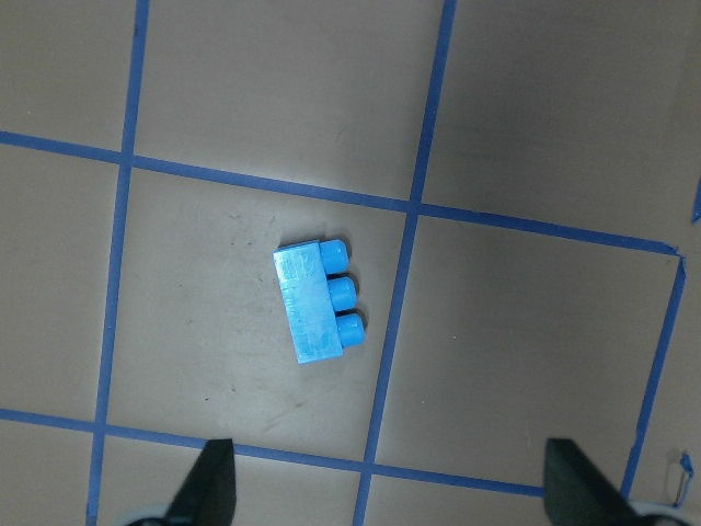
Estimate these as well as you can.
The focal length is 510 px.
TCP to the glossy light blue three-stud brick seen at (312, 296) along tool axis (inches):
10
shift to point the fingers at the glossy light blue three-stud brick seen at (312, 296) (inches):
left 2; up 0
